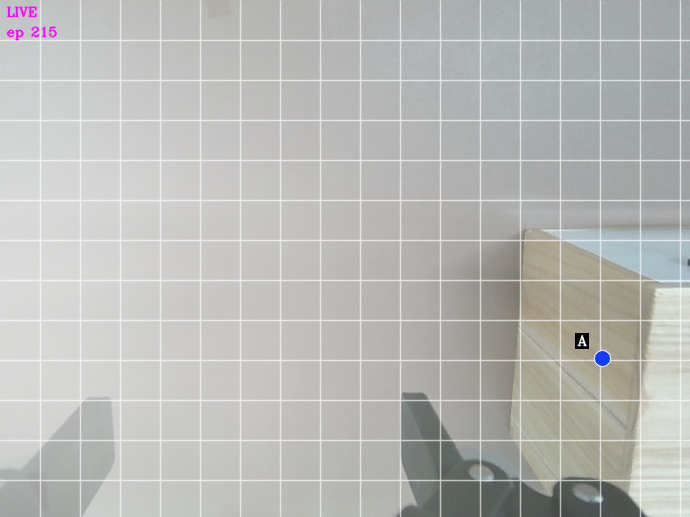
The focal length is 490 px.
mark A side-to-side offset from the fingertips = Right by 0.26 m
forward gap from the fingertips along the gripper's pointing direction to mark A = 0.22 m
